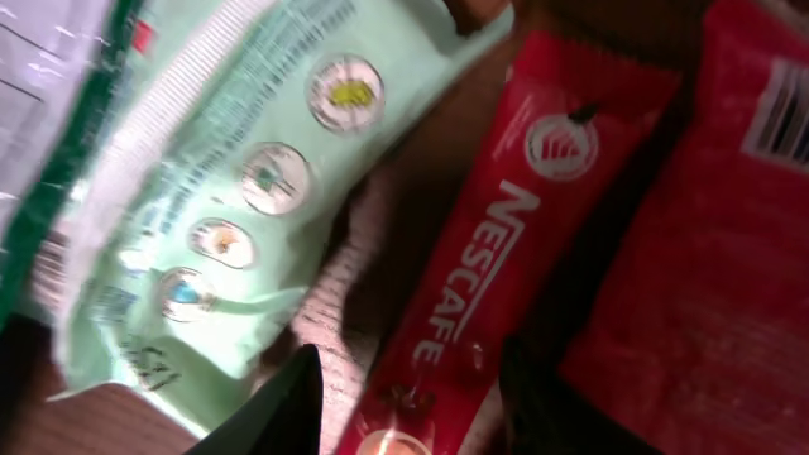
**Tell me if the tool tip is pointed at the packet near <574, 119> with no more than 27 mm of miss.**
no

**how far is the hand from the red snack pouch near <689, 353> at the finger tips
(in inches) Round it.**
2

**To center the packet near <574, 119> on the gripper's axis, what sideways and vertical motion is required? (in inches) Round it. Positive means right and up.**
(1, 2)

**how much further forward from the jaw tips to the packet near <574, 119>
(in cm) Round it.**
2

